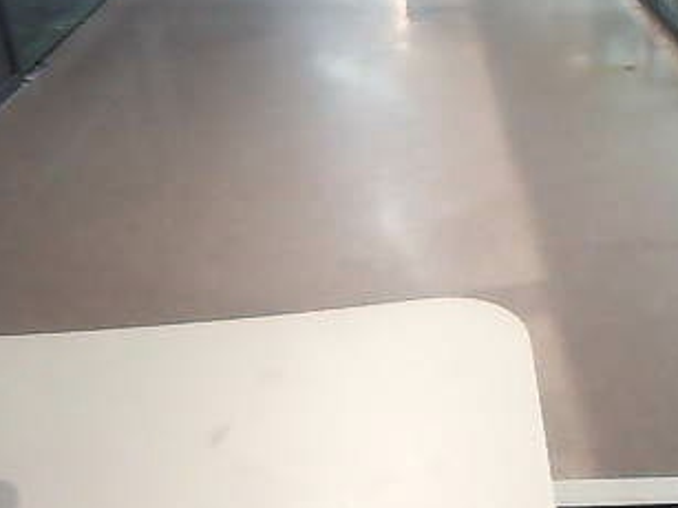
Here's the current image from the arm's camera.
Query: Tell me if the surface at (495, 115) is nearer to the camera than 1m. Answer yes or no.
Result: no
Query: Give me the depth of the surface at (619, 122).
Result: 3.01m
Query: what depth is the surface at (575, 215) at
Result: 2.42m
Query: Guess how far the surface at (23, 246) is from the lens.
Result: 2.47m
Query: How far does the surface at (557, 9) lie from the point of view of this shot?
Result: 4.27m
